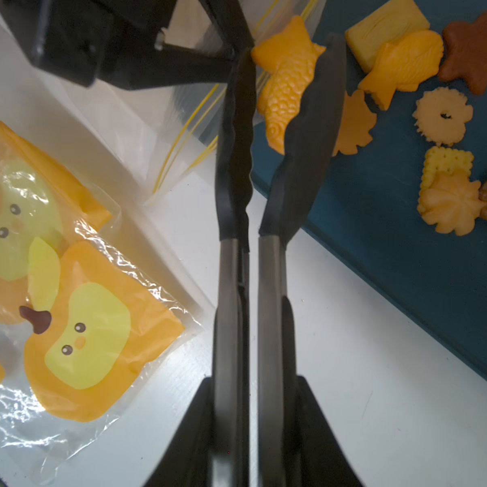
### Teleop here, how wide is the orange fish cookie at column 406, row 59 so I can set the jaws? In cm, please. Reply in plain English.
Side to side, the width of the orange fish cookie at column 406, row 59 is about 3.9 cm.

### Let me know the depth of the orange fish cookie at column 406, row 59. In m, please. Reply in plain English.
The orange fish cookie at column 406, row 59 sits 0.204 m from the camera.

